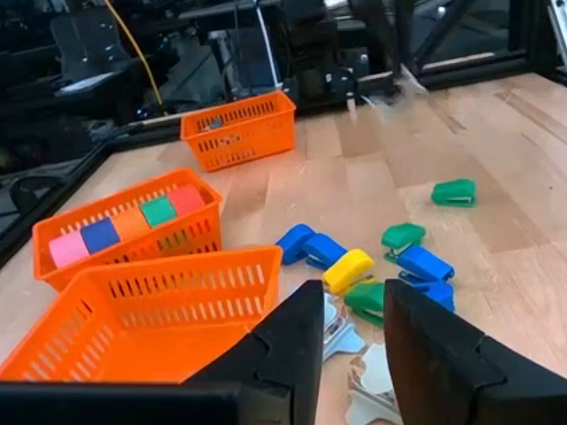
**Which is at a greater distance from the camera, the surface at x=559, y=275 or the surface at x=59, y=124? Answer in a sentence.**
For the surface at x=559, y=275 versus the surface at x=59, y=124, the deeper object is the surface at x=59, y=124.

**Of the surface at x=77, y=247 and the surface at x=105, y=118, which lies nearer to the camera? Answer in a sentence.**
Between the surface at x=77, y=247 and the surface at x=105, y=118, the one that comes first in depth is the surface at x=77, y=247.

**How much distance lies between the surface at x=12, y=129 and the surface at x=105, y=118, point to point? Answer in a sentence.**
The segment joining the surface at x=12, y=129 and the surface at x=105, y=118 has a length of 769 mm.

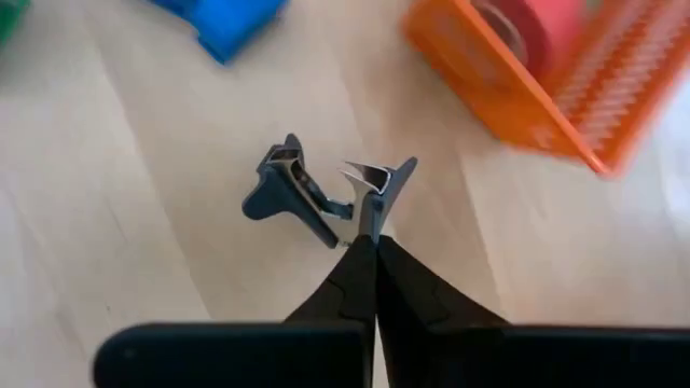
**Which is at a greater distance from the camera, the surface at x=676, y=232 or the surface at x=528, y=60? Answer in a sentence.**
For the surface at x=676, y=232 versus the surface at x=528, y=60, the deeper object is the surface at x=676, y=232.

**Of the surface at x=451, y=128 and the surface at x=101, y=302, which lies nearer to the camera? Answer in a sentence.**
Between the surface at x=451, y=128 and the surface at x=101, y=302, the one that comes first in depth is the surface at x=101, y=302.

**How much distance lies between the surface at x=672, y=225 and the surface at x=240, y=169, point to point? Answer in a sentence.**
The segment joining the surface at x=672, y=225 and the surface at x=240, y=169 has a length of 278 mm.

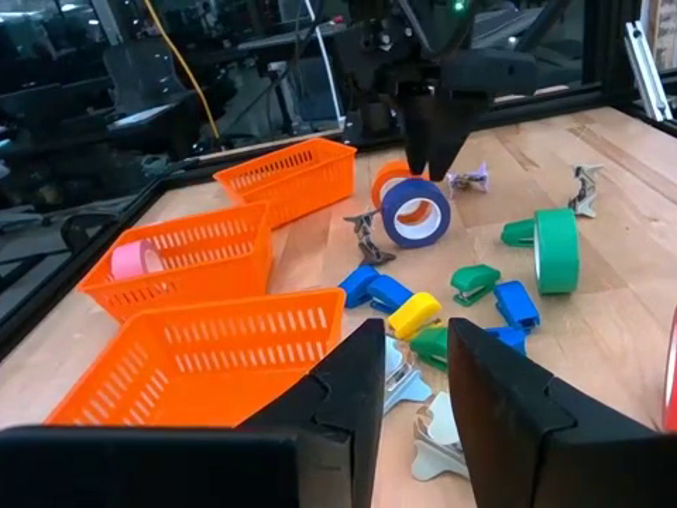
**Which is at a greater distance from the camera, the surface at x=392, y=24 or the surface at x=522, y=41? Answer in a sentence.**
For the surface at x=392, y=24 versus the surface at x=522, y=41, the deeper object is the surface at x=522, y=41.

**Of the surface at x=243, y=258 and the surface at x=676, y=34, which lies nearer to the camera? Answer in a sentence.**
Between the surface at x=243, y=258 and the surface at x=676, y=34, the one that comes first in depth is the surface at x=243, y=258.

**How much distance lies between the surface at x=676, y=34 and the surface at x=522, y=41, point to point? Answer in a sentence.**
The segment joining the surface at x=676, y=34 and the surface at x=522, y=41 has a length of 2948 mm.

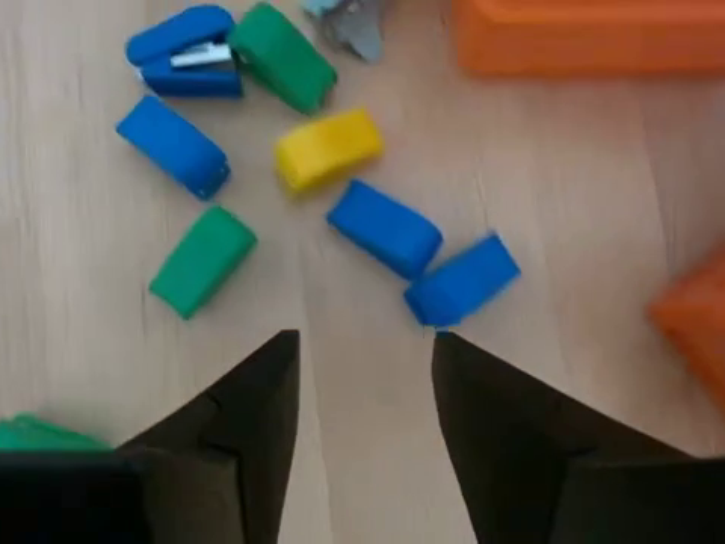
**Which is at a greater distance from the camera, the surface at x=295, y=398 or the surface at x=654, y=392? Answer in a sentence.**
For the surface at x=295, y=398 versus the surface at x=654, y=392, the deeper object is the surface at x=654, y=392.

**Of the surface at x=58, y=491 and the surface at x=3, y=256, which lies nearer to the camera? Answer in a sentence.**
Between the surface at x=58, y=491 and the surface at x=3, y=256, the one that comes first in depth is the surface at x=58, y=491.

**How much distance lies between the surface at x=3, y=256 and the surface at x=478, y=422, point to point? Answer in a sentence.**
The segment joining the surface at x=3, y=256 and the surface at x=478, y=422 has a length of 172 mm.

